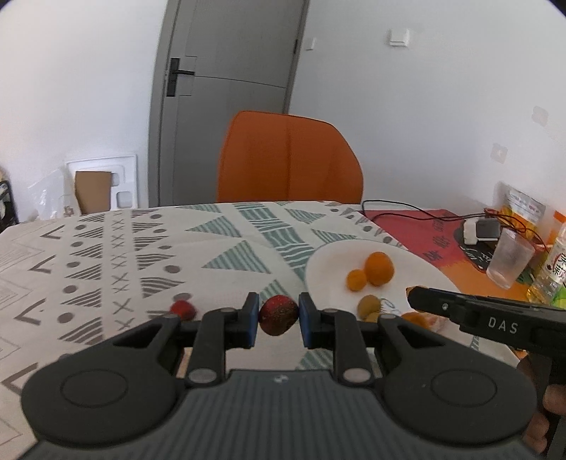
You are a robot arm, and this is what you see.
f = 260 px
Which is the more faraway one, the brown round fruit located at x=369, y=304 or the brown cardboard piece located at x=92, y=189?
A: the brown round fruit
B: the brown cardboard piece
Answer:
B
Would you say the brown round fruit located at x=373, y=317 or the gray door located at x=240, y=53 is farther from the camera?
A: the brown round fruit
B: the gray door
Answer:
B
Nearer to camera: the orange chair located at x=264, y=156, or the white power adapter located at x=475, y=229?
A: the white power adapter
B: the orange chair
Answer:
A
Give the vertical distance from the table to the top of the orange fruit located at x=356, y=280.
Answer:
1.0 inches
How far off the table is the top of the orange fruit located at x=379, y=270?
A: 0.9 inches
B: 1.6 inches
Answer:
B
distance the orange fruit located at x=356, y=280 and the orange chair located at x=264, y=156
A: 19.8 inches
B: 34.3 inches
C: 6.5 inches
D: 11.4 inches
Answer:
A
